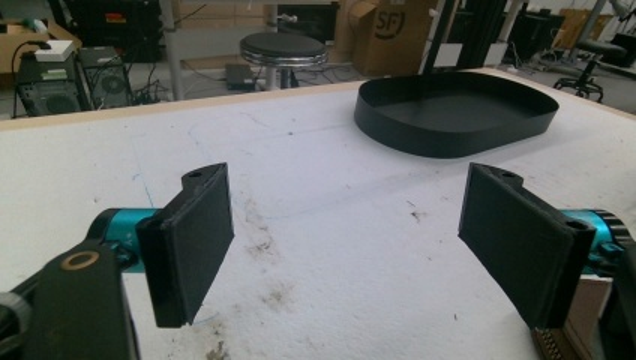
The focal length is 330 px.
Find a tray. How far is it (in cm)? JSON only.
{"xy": [458, 113], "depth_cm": 43.8}
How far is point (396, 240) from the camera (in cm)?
22.2
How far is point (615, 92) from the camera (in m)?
3.131
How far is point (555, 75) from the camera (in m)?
3.289
